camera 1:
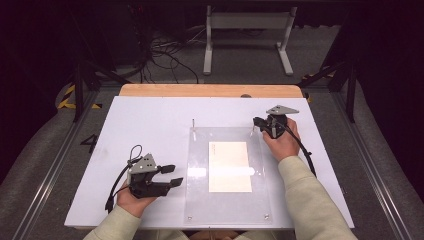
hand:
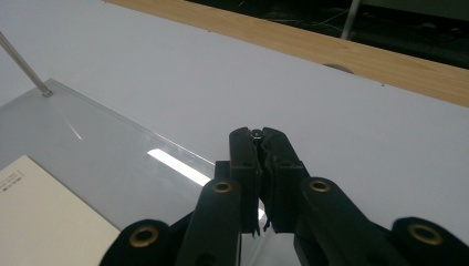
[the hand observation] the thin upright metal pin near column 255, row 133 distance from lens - 103 millimeters
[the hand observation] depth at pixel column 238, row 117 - 202 millimeters
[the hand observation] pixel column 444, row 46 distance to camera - 1430 millimeters
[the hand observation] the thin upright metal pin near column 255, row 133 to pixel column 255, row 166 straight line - 27 millimeters
